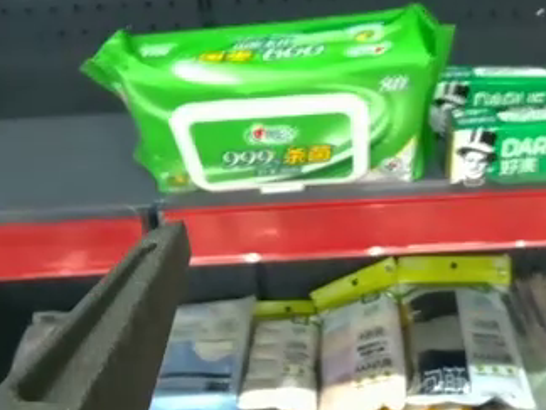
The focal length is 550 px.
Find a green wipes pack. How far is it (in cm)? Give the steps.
Pixel: (277, 107)
Endpoints: (133, 118), (430, 91)
Apparent size = sqrt((430 - 133)^2 + (118 - 91)^2) = 298 px
Real size: about 17.8 cm
Depth = focal length * real size / apparent size = 550 * 17.8 / 298 = 32.9 cm
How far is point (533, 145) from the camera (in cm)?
38.7
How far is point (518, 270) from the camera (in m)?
0.901
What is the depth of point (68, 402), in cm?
7.9
